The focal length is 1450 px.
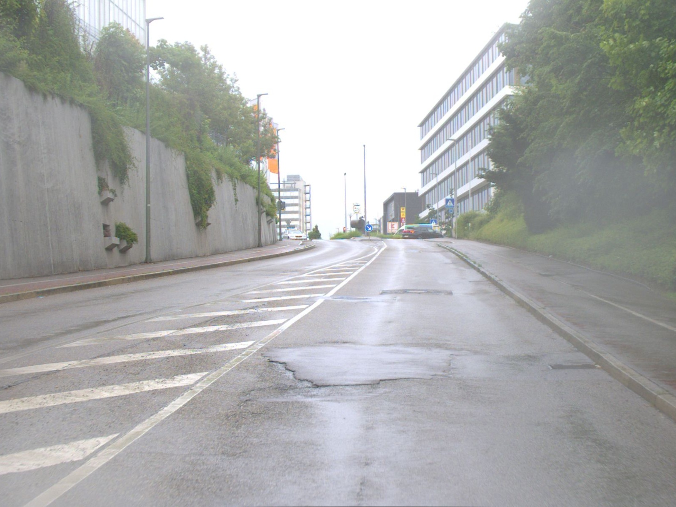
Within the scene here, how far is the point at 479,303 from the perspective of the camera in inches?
1028

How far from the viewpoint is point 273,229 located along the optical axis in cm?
7676

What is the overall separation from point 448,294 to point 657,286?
4.19 meters

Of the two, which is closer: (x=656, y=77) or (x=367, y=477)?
(x=367, y=477)

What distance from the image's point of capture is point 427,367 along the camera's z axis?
48.2ft

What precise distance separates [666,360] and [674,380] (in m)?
2.02

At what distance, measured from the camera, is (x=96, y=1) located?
46.2 m

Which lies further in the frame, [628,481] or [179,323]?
[179,323]

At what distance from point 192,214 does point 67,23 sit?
12605mm

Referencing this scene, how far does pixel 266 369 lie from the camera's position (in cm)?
1463

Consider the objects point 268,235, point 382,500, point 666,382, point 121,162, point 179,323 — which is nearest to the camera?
point 382,500

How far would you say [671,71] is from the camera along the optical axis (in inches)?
1266

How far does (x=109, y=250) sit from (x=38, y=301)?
1617 cm

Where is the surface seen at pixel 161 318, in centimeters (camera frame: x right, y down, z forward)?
(-270, 99, 2214)

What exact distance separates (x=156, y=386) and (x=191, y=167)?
42.5 meters

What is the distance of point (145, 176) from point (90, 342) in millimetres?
30192

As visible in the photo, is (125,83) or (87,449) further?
(125,83)

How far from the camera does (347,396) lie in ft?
41.3

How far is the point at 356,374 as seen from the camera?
1447 centimetres

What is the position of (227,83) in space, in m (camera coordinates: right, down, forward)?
(-5.50, -8.47, 72.45)

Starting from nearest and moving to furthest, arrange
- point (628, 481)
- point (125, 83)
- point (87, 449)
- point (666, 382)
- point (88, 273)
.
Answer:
point (628, 481) → point (87, 449) → point (666, 382) → point (88, 273) → point (125, 83)

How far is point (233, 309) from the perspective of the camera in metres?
24.2

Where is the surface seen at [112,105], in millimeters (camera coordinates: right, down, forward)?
(-6964, -4520, 44719)
